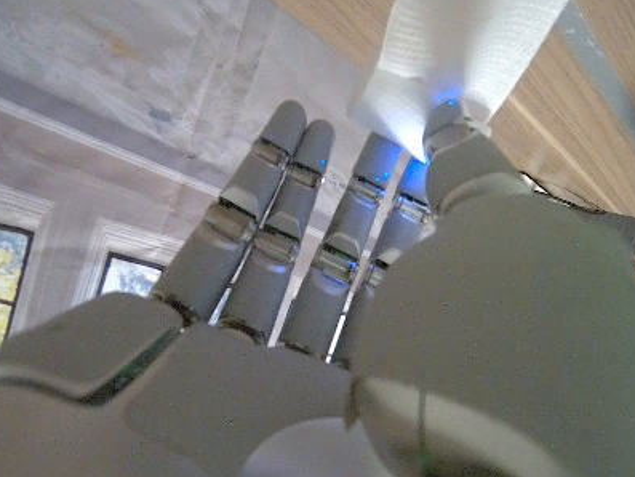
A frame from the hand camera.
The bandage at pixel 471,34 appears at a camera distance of 10.8 centimetres.
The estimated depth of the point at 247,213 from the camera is 11.2 centimetres.
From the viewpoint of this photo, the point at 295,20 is 42.9 centimetres away.
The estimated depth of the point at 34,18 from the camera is 31.2 centimetres.
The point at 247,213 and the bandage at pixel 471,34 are 8.2 centimetres apart.
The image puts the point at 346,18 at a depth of 38.4 centimetres.
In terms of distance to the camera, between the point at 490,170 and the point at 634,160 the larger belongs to the point at 634,160.
